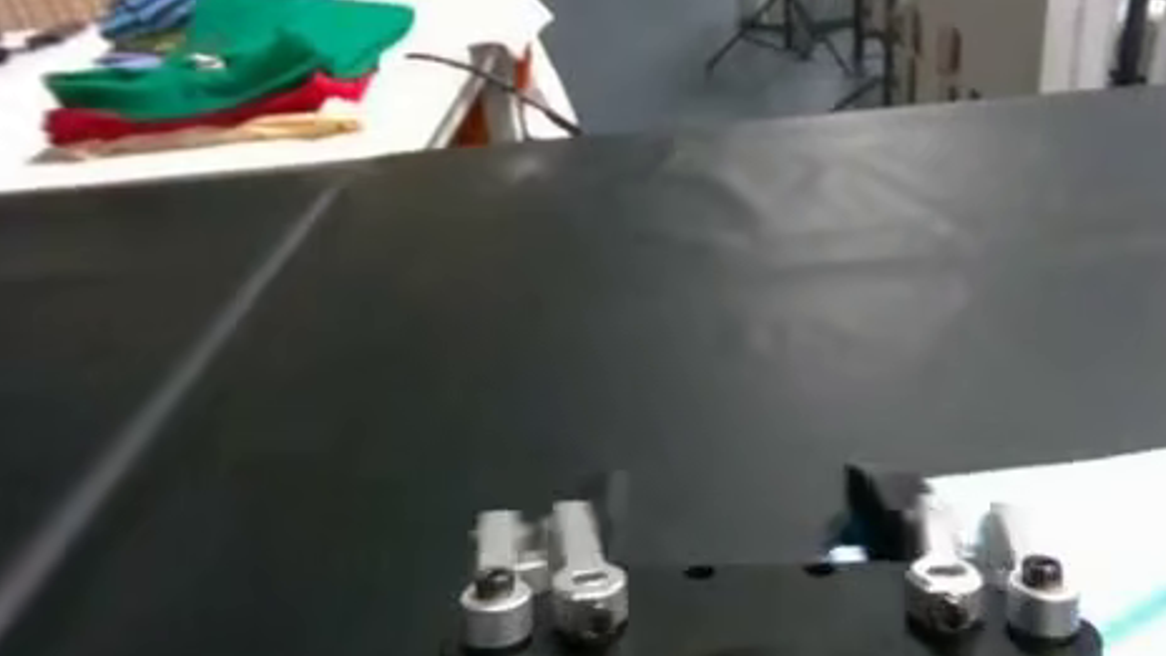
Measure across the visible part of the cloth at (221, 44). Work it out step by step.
True size ≈ 31.0 cm
Edge pixels: (49, 86), (389, 4)
Apparent size = √((389 − 49)² + (86 − 4)²) = 350 px
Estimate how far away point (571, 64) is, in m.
3.48
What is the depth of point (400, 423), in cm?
32.7
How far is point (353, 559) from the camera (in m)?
0.27
